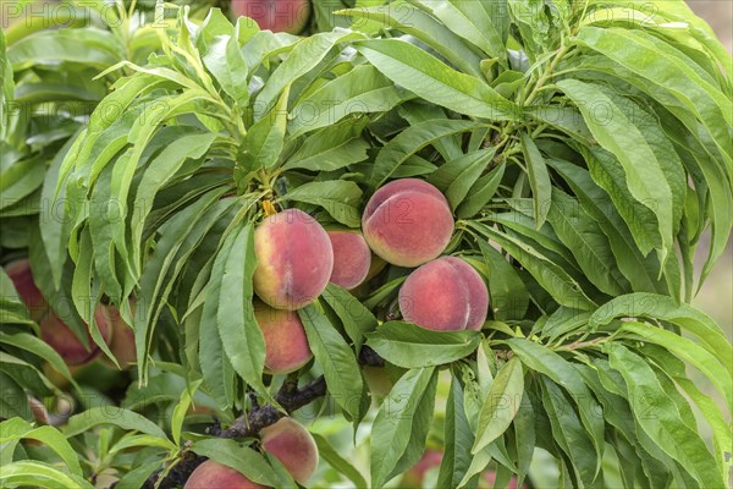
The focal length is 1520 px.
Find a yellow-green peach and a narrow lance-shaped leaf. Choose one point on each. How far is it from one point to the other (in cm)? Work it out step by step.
Yellow-green peach: at (282, 339), depth ≈ 104.7 cm
Narrow lance-shaped leaf: at (627, 154), depth ≈ 97.6 cm
Offset across the image ≈ 25.7 cm
Depth offset = 104.7 − 97.6 = 7.1 cm
Straight-line distance = √(offset across the image² + depth offset²) = √(25.7² + 7.1²) = 26.7 cm
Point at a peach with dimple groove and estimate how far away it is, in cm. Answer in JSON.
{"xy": [291, 259], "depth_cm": 100.5}
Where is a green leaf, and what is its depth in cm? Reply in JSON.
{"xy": [213, 335], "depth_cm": 101.6}
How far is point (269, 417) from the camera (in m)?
1.162
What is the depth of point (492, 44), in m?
1.067
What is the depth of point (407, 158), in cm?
107.7
